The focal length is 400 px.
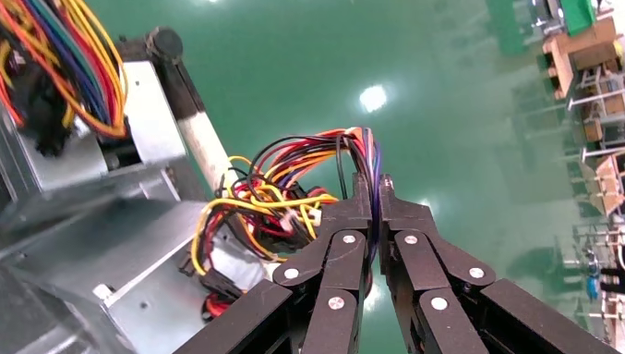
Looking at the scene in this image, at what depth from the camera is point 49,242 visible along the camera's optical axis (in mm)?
335

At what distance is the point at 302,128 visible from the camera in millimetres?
1725

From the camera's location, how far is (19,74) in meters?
0.192

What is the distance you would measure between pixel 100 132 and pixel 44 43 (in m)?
0.050

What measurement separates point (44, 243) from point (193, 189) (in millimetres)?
134

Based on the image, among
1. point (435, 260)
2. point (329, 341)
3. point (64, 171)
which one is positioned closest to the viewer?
point (329, 341)

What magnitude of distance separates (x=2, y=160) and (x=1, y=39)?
88mm

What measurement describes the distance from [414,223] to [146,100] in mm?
206

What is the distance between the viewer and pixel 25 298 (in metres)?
0.322

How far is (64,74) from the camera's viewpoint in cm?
18.6

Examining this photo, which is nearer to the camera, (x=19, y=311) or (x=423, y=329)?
(x=423, y=329)

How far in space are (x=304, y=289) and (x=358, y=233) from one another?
2.7 centimetres

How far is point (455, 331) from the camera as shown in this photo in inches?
3.06

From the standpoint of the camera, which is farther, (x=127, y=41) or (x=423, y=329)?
(x=127, y=41)

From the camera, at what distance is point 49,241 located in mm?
335

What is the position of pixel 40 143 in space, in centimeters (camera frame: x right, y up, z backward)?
(-13.1, 1.6, -20.6)

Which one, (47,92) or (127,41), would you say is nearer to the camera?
(47,92)

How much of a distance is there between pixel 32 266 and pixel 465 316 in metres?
0.344

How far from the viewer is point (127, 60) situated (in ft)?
1.113

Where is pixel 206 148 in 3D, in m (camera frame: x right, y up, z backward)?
(-0.098, 0.027, -0.387)

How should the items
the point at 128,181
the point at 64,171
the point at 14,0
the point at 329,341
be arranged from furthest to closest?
the point at 128,181
the point at 64,171
the point at 14,0
the point at 329,341

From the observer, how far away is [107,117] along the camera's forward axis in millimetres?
211

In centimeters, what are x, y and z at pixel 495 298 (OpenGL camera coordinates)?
(4.1, -2.7, -8.7)
